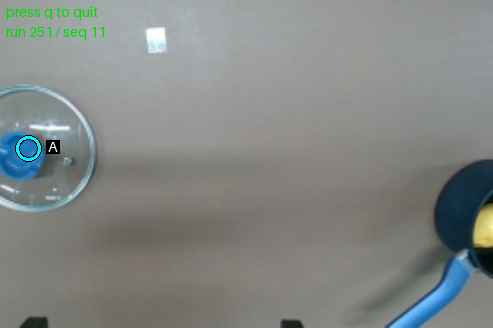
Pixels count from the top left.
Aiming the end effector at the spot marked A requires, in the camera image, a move up.
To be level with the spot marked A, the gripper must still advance 13.7 inches.
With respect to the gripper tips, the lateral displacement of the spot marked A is 7.9 inches to the left.
